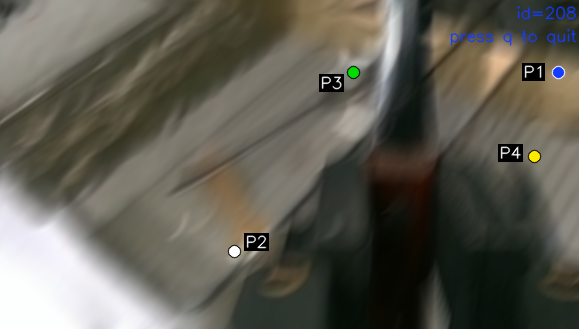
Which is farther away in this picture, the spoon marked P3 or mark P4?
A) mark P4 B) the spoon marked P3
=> B
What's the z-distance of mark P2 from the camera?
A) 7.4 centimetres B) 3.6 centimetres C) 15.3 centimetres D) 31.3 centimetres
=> D
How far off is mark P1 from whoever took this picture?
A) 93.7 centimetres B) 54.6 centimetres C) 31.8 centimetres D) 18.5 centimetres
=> C
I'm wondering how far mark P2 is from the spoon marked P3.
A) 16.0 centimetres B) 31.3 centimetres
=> A
